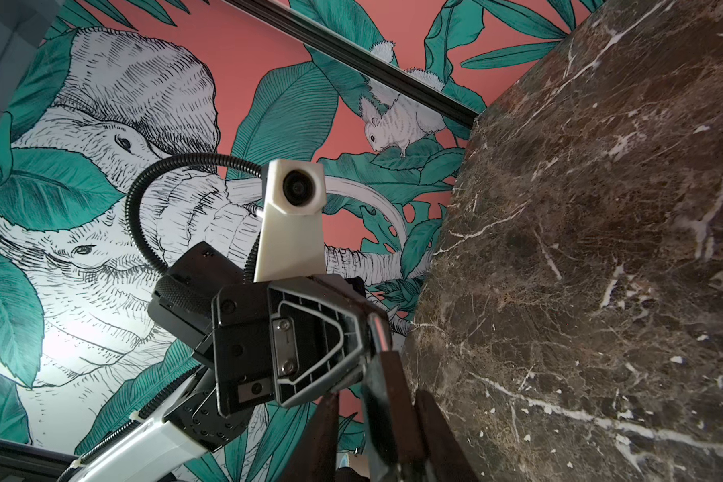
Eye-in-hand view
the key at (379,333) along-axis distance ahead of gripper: 1.5 cm
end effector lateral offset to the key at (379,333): right 0.4 cm
